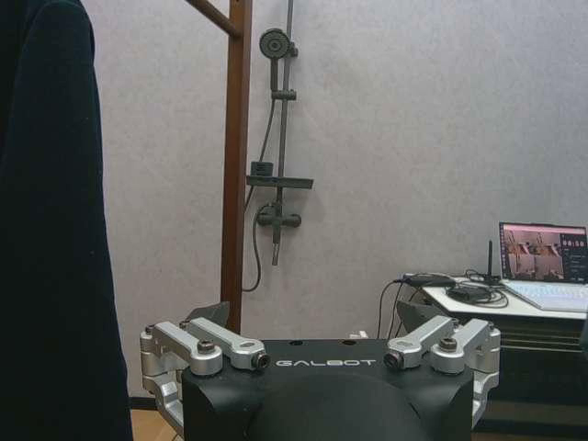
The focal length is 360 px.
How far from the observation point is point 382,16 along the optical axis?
1.56m

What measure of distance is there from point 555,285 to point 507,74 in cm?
91.3

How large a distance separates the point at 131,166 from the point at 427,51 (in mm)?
1414

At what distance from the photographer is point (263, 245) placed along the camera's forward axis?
165.7 centimetres

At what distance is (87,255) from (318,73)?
5.135 ft

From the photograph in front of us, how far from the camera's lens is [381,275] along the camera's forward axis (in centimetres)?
166.4

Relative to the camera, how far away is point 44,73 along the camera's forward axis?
181mm

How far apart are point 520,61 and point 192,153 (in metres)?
1.50

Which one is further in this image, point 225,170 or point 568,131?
point 568,131

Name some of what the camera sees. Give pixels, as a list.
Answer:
- black coat (55,239)

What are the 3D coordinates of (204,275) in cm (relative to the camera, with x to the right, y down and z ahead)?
(-42.9, 23.0, 168.0)

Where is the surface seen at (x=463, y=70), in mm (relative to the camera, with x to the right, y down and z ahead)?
(729, -681, 1570)

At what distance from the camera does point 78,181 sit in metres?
0.18

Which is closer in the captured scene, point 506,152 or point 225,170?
point 225,170

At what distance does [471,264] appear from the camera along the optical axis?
5.421 feet

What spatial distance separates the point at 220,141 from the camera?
5.076 feet

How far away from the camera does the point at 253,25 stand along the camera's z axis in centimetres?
157.2
